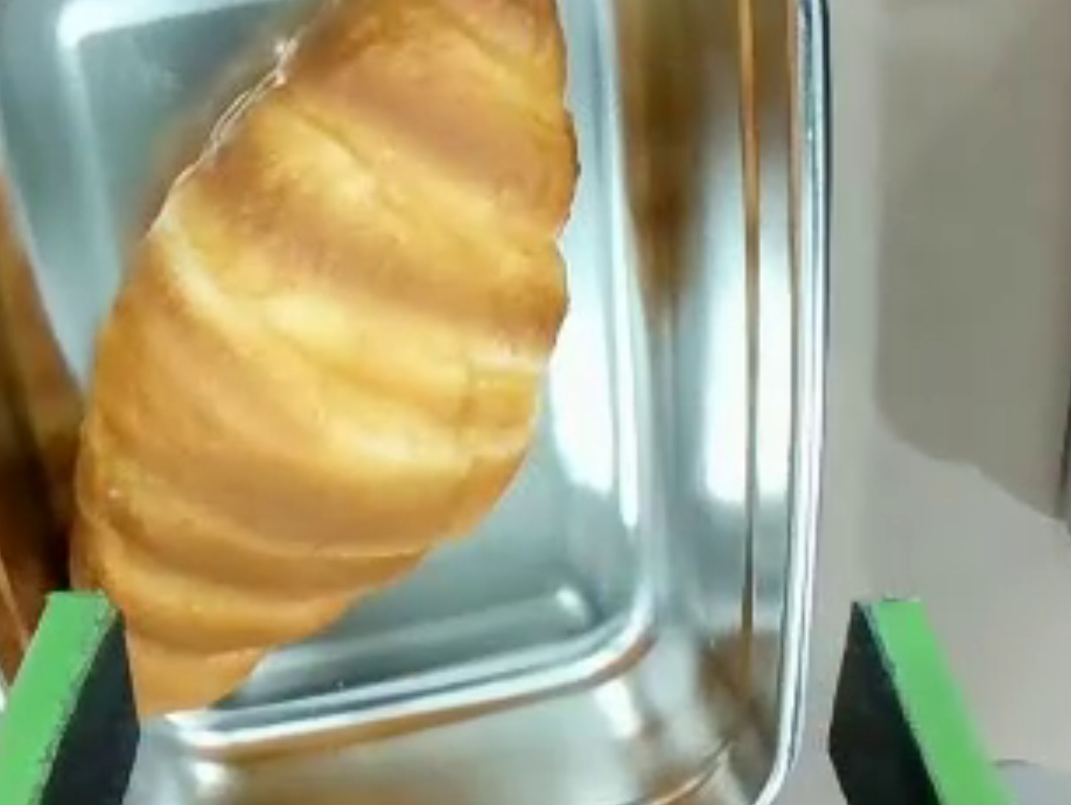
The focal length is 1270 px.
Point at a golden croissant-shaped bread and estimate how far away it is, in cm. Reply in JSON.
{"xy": [327, 341], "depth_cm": 17.1}
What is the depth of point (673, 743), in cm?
22.9
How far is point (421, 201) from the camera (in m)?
0.173
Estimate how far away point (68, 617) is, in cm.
12.3
